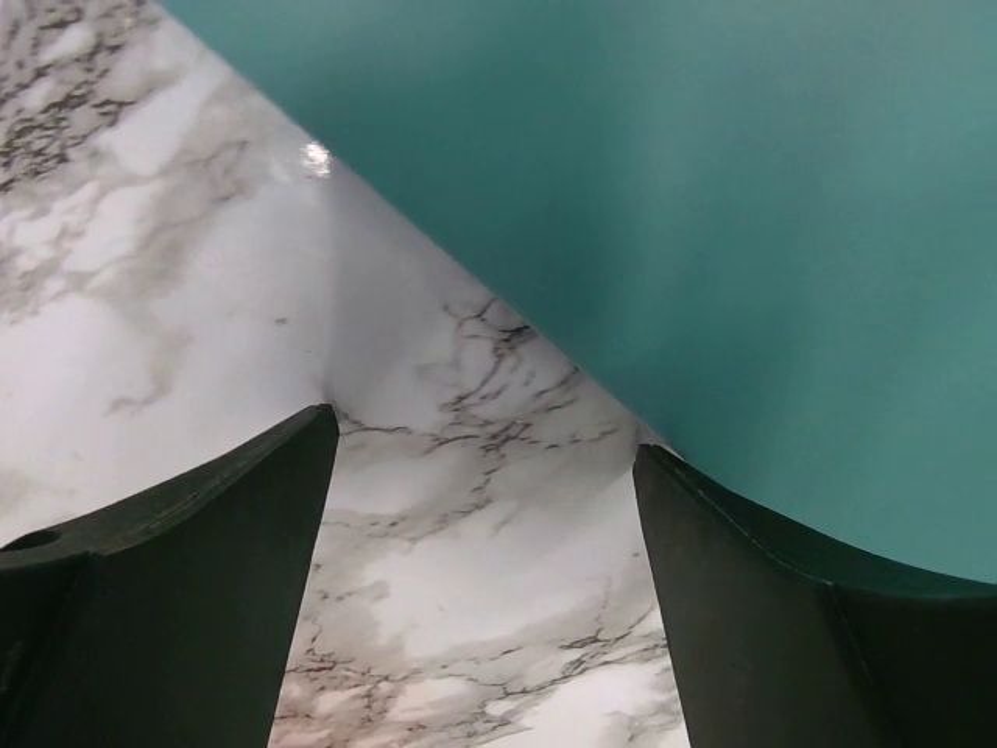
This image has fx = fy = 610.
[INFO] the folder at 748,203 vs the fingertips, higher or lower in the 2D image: higher
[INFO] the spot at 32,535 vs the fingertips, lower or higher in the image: lower
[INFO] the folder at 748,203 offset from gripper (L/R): 54 mm right
